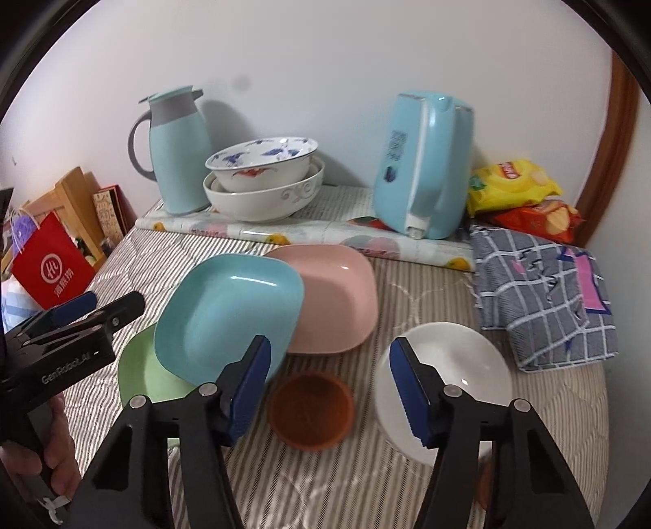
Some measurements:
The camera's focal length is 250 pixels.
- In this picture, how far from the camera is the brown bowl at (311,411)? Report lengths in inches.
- 7.7 inches
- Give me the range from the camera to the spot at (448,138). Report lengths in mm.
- 202 millimetres
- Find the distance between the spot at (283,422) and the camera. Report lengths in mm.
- 181 millimetres
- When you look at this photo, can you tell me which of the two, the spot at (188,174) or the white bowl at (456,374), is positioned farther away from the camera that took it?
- the spot at (188,174)
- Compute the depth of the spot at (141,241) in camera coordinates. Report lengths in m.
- 0.374 metres
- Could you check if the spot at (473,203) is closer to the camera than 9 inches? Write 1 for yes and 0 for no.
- 0
